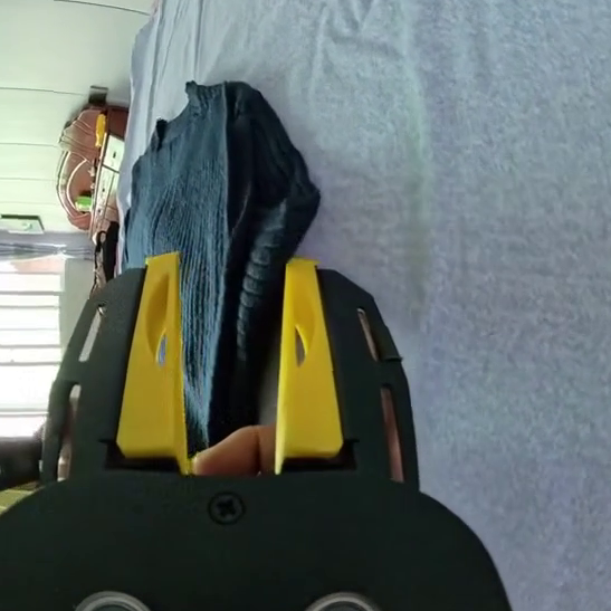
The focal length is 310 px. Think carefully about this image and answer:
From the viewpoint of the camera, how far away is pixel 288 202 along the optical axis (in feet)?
0.583

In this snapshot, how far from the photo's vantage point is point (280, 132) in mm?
198

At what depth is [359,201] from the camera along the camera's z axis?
15.9cm

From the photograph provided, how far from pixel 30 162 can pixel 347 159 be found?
271.0cm

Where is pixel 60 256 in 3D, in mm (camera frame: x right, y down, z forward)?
(-3160, -586, 3167)

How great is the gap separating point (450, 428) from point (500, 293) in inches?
2.32

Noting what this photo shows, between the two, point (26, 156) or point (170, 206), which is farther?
point (26, 156)

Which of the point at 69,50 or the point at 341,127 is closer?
the point at 341,127

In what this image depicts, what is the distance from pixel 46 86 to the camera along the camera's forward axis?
37.57 inches

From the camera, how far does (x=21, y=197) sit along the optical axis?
2052 millimetres

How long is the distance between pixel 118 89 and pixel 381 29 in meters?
1.789

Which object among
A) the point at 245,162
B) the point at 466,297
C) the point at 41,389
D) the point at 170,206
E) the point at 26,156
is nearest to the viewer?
the point at 466,297

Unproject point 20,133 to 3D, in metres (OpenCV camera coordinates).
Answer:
(-1.789, -1.095, 1.217)

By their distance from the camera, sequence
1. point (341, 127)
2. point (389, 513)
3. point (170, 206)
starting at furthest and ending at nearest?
point (170, 206) → point (341, 127) → point (389, 513)

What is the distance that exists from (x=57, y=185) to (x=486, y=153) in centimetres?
309.5

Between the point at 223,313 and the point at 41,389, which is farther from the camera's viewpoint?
the point at 41,389

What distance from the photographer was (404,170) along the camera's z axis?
136 millimetres

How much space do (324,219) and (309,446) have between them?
0.139m

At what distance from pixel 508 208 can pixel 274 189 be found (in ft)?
0.458

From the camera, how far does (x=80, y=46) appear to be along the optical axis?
81.4 centimetres

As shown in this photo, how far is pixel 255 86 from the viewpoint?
0.739 feet

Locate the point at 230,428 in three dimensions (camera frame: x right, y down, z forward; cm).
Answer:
(-5.6, 10.0, 23.6)

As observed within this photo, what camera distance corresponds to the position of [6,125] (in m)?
1.084
